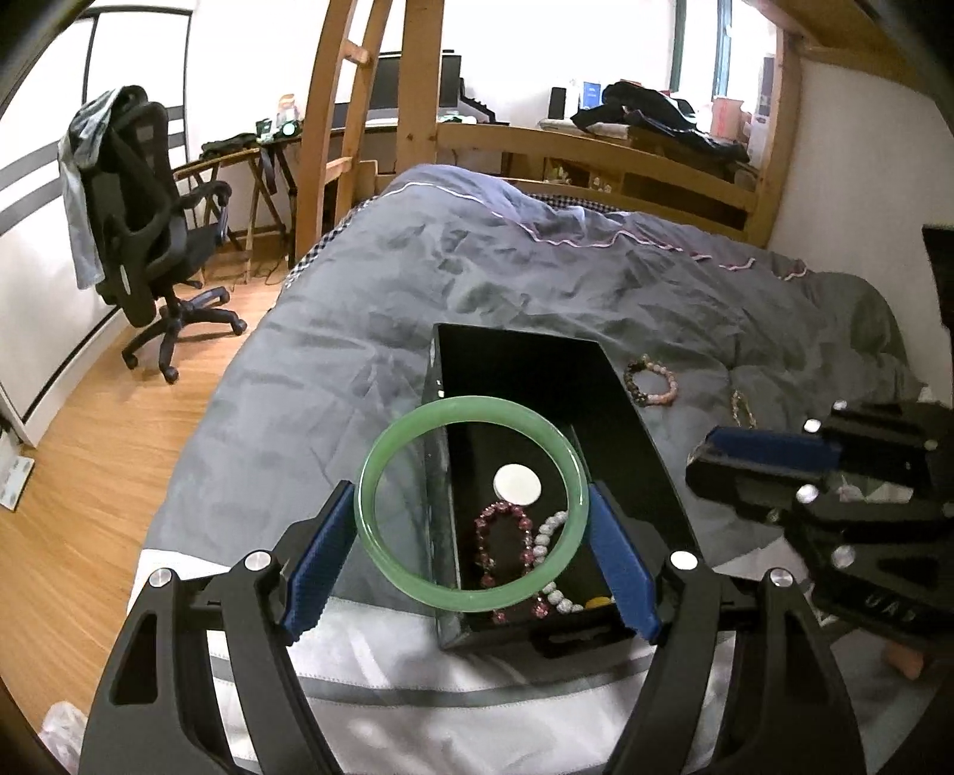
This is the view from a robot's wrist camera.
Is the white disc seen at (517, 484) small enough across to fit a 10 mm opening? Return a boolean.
false

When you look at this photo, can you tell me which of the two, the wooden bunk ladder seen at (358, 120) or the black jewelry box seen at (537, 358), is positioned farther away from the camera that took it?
wooden bunk ladder

